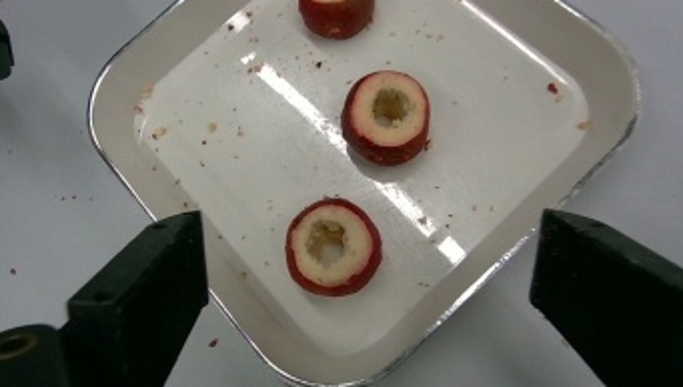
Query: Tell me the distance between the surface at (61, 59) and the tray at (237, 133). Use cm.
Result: 9.6
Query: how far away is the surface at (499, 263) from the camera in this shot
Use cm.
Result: 12.7
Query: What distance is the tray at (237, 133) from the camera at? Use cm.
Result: 16.7
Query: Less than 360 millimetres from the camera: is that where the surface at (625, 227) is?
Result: yep
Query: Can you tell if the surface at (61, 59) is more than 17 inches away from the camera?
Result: nope
